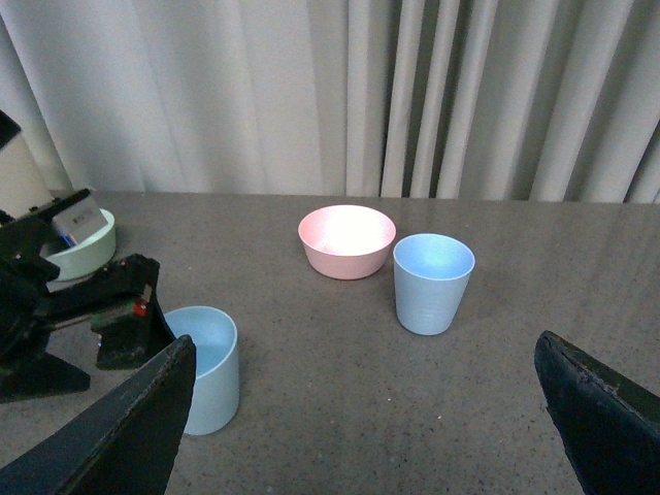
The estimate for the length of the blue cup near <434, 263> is ten centimetres.
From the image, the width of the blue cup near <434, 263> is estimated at seven centimetres.
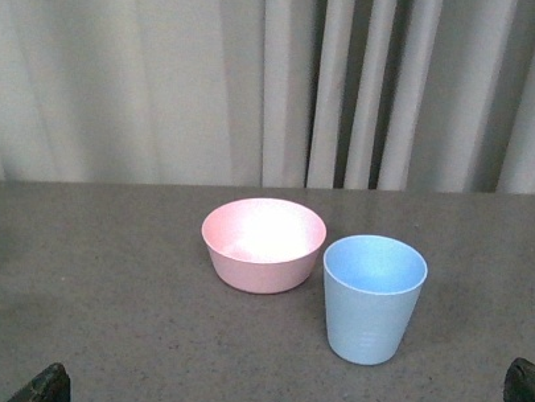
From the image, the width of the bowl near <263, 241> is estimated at eleven centimetres.
